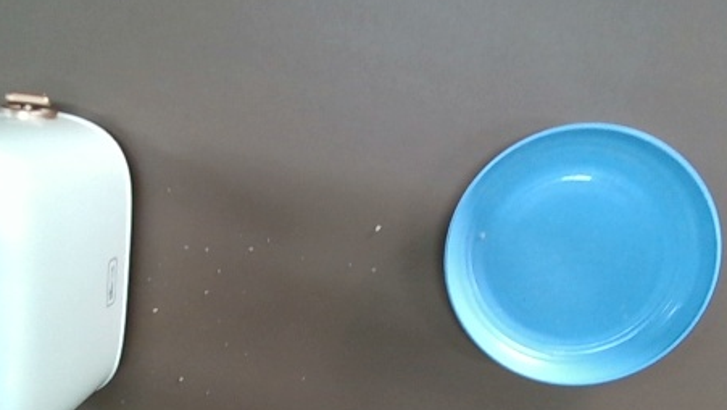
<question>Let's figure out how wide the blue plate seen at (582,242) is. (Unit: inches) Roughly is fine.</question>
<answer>8 inches or so.</answer>
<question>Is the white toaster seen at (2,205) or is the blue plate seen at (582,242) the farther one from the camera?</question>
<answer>The blue plate is the more distant one.</answer>
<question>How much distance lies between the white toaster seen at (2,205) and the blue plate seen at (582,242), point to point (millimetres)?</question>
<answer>Around 392 millimetres.</answer>
